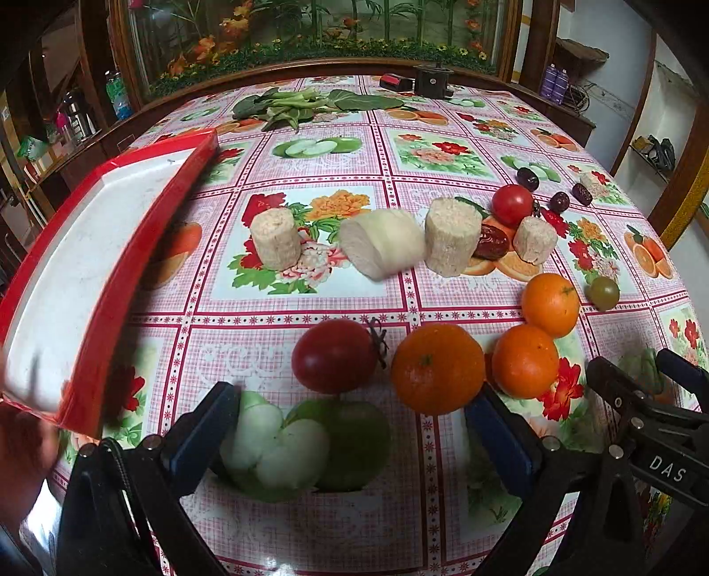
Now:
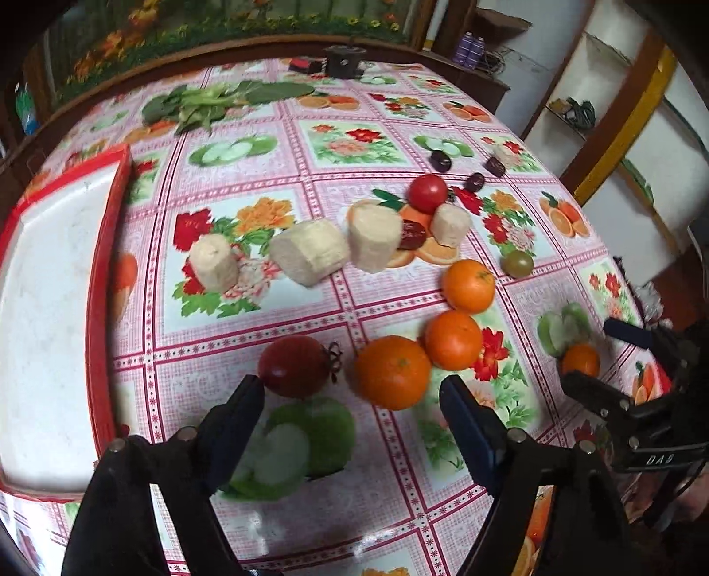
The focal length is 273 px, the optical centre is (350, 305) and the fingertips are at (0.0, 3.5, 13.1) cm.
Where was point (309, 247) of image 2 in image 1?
[379, 234]
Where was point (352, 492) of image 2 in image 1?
[362, 520]
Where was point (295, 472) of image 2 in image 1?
[303, 479]
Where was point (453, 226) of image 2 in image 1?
[538, 238]
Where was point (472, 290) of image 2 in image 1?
[554, 306]
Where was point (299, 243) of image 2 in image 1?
[369, 228]
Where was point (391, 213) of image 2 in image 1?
[471, 210]
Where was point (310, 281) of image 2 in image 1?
[376, 274]
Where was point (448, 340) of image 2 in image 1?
[518, 358]
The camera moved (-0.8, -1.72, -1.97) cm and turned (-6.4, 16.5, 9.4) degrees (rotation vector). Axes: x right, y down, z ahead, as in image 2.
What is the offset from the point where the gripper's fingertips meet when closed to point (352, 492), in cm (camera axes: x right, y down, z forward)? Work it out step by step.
Match in image 1: (362, 520)
Lens distortion: too large to triangulate
Depth by eye ≈ 11.1 cm
Right of the camera ≈ 0.1 cm
Down from the camera ≈ 9.2 cm
Offset = (right, down, depth) − fingertips = (0.1, 9.2, 11.1) − (0.0, 3.5, 13.1) = (0.1, 5.7, -2.0) cm
Between the fingers? no
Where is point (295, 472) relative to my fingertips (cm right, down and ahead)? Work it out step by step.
Match in image 1: (303, 479)
Lens distortion: too large to triangulate
Depth by eye ≈ 11.2 cm
Right of the camera ≈ -2.7 cm
Down from the camera ≈ 8.1 cm
Offset = (right, down, depth) − fingertips = (-2.7, 8.1, 11.2) − (0.0, 3.5, 13.1) = (-2.7, 4.6, -1.9) cm
Between the fingers? no
